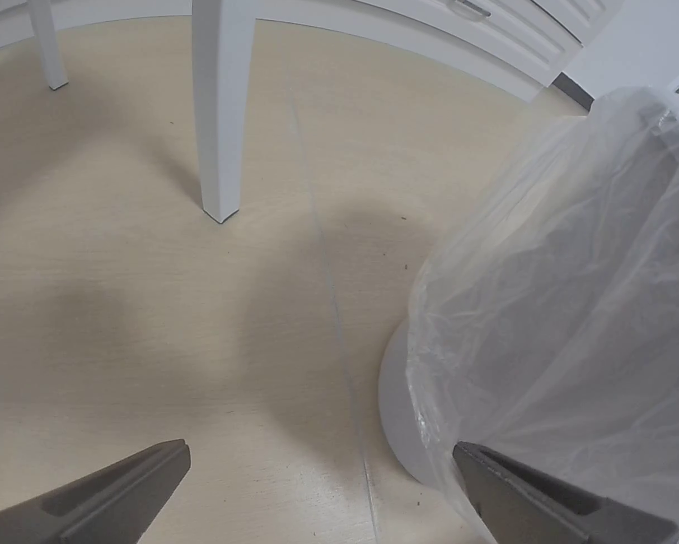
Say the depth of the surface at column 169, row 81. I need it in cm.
33.1 centimeters.
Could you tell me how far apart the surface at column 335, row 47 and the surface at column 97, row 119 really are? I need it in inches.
18.1 inches.
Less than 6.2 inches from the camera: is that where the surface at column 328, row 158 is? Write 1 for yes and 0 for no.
0
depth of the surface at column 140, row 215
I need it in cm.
23.4 centimeters.
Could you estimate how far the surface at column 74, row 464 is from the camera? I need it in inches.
5.1 inches.
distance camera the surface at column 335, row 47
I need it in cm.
51.3 centimeters.
